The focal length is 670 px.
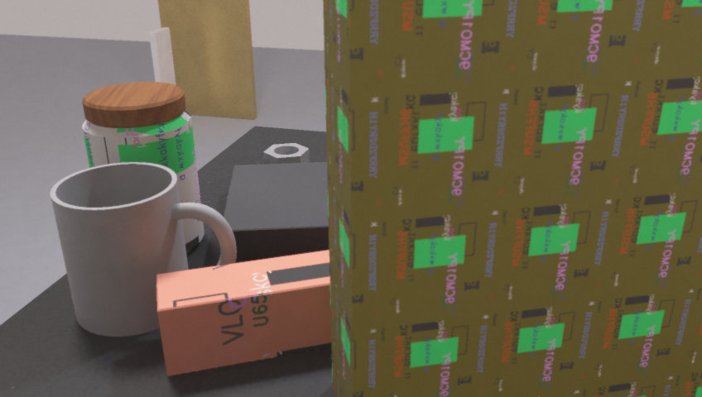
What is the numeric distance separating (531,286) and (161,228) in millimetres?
219

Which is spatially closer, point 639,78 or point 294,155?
point 639,78

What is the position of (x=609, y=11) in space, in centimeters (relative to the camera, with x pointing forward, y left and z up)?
(24.8, -9.6, 7.0)

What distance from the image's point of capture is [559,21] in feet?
0.807

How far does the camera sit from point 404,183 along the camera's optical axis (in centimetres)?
26.0

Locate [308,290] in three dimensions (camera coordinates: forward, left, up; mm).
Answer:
(377, 24, -52)

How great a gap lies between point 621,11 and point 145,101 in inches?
12.31

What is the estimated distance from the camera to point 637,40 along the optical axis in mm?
255

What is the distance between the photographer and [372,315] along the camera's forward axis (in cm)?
28.3

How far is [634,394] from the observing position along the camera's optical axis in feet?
1.095

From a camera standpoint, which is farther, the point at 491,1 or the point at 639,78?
the point at 639,78

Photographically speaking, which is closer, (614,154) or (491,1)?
(491,1)

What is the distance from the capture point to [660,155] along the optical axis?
279 mm

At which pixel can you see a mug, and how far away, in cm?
[126, 241], 38.5 cm

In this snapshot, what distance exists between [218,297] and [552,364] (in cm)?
17.7

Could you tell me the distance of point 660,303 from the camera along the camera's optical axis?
1.024 ft

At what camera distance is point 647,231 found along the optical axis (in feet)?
0.964

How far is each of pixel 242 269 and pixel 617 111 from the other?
8.93 inches
